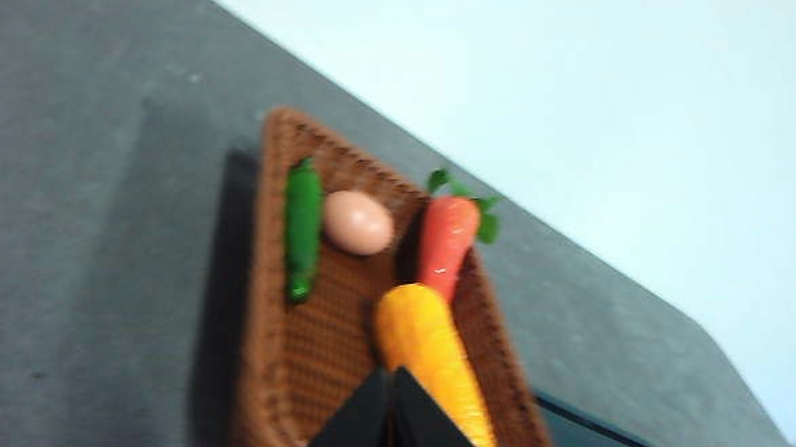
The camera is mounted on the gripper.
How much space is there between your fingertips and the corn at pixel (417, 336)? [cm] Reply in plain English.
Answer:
The gap between the jaw tips and the corn at pixel (417, 336) is about 25.1 cm.
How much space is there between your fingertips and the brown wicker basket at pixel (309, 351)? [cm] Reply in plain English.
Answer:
The gap between the jaw tips and the brown wicker basket at pixel (309, 351) is about 24.6 cm.
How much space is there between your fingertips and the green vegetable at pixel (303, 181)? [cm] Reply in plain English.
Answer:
The gap between the jaw tips and the green vegetable at pixel (303, 181) is about 31.5 cm.
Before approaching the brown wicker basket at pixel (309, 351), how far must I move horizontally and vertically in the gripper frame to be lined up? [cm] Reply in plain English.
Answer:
To center the brown wicker basket at pixel (309, 351) on the tool axis, the gripper moves 4.9 cm to the left and 11.9 cm down.
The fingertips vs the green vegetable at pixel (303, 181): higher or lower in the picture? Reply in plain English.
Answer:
In the picture, the fingertips appear lower than the green vegetable at pixel (303, 181).
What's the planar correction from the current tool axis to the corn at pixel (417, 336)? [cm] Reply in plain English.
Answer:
Aligning the claw with the corn at pixel (417, 336) in the gripper's frame takes 1.5 cm to the right and 11.6 cm down.
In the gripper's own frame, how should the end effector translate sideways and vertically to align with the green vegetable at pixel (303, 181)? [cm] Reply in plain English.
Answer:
The alignment correction needed for the green vegetable at pixel (303, 181) in the tool frame is 6.1 cm to the left and 4.2 cm down.
